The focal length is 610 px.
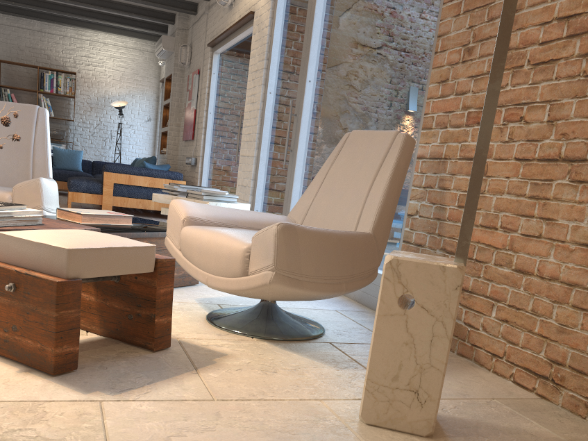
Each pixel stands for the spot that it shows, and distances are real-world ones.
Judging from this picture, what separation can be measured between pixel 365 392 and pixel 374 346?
15 centimetres

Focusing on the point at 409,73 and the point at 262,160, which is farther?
the point at 262,160

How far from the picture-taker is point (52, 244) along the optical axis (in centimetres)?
190

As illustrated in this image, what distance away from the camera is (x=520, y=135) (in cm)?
261

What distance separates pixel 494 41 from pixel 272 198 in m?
3.18

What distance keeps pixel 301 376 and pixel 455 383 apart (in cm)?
63

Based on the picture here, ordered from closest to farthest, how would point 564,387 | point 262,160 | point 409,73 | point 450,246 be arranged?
1. point 564,387
2. point 450,246
3. point 409,73
4. point 262,160

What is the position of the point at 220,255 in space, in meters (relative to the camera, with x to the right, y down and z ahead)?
(-0.31, 0.15, 2.58)

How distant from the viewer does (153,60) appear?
12577 mm

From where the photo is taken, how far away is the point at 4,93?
11403mm

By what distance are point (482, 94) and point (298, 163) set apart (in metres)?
2.39

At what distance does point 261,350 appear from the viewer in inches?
96.3

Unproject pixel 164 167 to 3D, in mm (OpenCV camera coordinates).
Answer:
(-1795, -714, 8558)

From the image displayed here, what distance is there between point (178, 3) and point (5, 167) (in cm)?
578

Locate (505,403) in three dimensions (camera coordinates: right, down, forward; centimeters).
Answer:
(77, 66, 215)

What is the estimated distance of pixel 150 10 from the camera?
10.1 metres

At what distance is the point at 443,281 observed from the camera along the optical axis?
171 centimetres

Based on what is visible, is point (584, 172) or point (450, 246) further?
point (450, 246)

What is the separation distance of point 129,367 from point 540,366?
5.08ft

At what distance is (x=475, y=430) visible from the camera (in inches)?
72.6

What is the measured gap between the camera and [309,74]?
5096mm

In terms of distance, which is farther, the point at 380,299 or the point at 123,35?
the point at 123,35

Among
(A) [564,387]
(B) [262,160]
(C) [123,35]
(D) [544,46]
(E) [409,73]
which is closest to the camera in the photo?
(A) [564,387]
